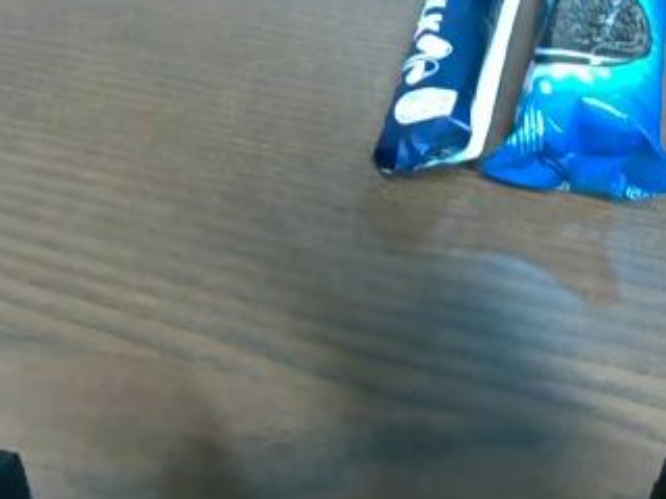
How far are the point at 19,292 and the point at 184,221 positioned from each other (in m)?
0.054

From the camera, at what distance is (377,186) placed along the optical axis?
225 mm

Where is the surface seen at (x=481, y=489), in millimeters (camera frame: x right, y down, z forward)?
(39, 63, 177)

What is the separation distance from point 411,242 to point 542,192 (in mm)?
49

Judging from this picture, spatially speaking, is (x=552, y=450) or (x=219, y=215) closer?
(x=552, y=450)

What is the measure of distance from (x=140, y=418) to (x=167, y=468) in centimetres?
1.6

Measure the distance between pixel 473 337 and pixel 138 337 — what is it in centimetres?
9.8

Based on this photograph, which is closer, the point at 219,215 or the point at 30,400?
the point at 30,400

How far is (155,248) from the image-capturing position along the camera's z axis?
21.2 cm

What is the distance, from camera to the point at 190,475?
0.585ft

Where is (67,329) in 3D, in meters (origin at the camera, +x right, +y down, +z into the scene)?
(-0.078, 0.024, 0.199)

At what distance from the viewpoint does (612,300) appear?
0.205m

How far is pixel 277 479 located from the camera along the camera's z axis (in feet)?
0.584

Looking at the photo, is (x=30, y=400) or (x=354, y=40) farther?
(x=354, y=40)

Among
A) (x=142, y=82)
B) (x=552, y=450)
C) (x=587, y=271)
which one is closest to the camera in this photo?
(x=552, y=450)

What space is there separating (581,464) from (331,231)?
0.099 metres

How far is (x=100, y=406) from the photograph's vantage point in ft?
0.614

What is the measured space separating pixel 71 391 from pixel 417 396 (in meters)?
0.097

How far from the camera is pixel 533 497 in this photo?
17.6 cm

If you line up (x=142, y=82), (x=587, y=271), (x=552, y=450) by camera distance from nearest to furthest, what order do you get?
(x=552, y=450), (x=587, y=271), (x=142, y=82)

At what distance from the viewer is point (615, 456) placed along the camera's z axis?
182 millimetres

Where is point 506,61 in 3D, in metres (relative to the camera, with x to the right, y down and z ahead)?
(0.065, -0.071, 0.254)

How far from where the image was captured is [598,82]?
0.641 ft
